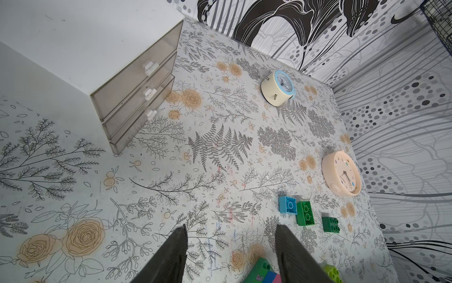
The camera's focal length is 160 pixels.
[request] If I crop the image to keep only what lies left of the gripper, will the dark green brick near (330, 223) still be in the crop?
[reply] no
[request] Would at least one of these be false in the camera view: 'the dark green brick near (330, 223) is right of the gripper', 'the gripper is left of the dark green brick near (330, 223)'?
[reply] no
